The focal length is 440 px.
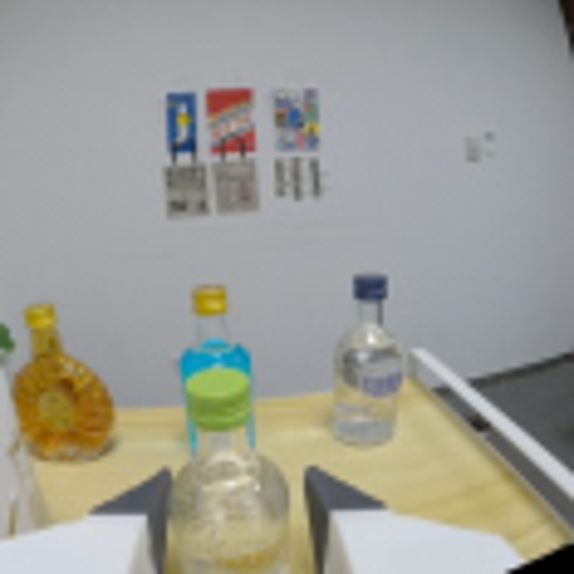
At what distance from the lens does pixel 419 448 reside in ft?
0.769

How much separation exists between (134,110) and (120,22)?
0.457 metres

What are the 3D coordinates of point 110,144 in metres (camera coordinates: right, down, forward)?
(-0.769, -0.632, 1.709)

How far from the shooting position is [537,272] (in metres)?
2.338

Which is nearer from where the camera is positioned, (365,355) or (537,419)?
(365,355)

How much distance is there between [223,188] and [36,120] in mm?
938

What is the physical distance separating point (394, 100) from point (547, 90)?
1.184 meters

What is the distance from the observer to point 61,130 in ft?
5.393

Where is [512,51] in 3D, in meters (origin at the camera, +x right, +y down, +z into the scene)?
(1.412, -1.358, 2.001)

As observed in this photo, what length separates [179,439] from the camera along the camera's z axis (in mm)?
253

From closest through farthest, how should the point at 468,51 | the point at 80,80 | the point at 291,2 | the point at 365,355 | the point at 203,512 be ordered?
the point at 203,512 < the point at 365,355 < the point at 80,80 < the point at 291,2 < the point at 468,51

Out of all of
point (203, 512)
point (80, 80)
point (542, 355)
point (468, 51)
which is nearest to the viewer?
point (203, 512)

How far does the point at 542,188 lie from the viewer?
2223mm

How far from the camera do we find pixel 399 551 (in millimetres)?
76

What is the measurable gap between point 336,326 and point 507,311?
1120mm

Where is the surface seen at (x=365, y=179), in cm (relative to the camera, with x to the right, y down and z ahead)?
(38.4, -50.7, 198.0)

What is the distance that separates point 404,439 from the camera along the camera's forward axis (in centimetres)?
24.6

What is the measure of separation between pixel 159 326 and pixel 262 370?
0.549 m

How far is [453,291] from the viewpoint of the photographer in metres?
2.221

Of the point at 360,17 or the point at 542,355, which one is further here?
the point at 542,355

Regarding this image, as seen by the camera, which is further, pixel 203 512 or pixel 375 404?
pixel 375 404

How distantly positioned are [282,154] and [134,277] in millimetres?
874

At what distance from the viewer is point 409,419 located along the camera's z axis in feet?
0.877
